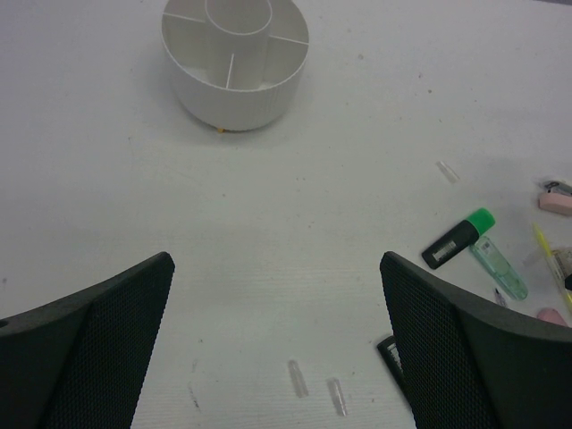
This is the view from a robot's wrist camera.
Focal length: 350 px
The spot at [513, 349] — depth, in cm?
about 6.3cm
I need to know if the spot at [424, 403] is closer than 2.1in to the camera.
no
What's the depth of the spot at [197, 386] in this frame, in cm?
about 32.7cm
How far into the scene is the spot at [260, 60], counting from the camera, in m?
about 0.359m
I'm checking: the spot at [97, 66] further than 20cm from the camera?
yes
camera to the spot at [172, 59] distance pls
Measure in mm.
about 317mm
